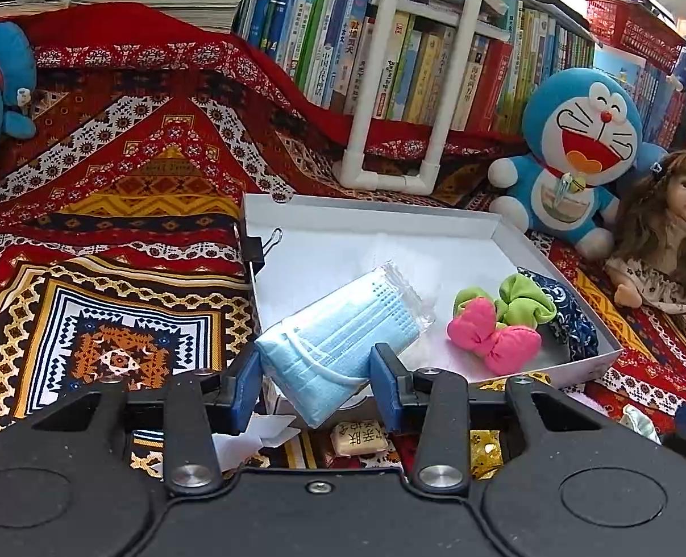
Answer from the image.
<question>Camera distance of the doll at pixel (674, 233)?</question>
<answer>440 millimetres.</answer>
<question>How far is it from the Doraemon plush at pixel (578, 154) over to the pink bow at pixel (493, 339)?</question>
<answer>312 millimetres.</answer>
<question>Which of these two is further from the camera: the green scrunchie at pixel (521, 299), the Doraemon plush at pixel (578, 154)?</question>
<answer>The Doraemon plush.</answer>
<question>How much more distant from the viewpoint is the white box at pixel (504, 228) than the surface at (410, 403)?</question>
<answer>367 millimetres.</answer>
